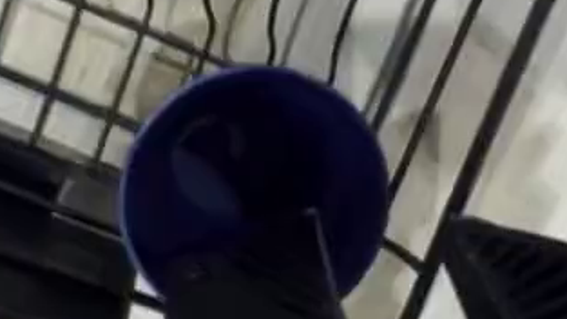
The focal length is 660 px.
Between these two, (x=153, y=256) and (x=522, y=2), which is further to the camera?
(x=522, y=2)

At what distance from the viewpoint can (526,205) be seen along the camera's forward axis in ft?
1.08

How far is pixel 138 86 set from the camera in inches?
11.61

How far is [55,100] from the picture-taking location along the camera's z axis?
29.1 centimetres

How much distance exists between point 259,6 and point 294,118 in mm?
96

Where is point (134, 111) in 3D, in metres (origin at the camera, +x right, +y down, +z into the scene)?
(-0.067, -0.022, 0.295)

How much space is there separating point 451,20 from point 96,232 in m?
0.19

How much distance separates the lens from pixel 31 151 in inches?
10.80

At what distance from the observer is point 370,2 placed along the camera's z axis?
0.31m

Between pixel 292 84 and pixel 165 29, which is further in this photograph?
pixel 165 29

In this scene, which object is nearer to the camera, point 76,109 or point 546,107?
point 76,109

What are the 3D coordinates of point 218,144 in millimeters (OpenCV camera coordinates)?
(-23, -5, 228)

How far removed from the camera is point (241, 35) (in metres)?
0.30

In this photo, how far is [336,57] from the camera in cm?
30.4

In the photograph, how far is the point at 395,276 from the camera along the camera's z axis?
323 millimetres

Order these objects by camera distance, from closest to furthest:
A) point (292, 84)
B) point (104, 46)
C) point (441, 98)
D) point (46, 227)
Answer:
point (292, 84) < point (46, 227) < point (104, 46) < point (441, 98)

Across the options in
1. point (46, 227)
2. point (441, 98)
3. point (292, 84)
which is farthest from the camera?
point (441, 98)

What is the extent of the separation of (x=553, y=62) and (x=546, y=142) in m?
0.04

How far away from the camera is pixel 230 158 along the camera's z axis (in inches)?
9.00

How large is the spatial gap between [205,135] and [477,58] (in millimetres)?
153

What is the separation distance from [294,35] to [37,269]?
0.518ft

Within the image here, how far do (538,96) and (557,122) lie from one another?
15 mm

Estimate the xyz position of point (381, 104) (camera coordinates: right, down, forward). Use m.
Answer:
(0.044, -0.025, 0.309)
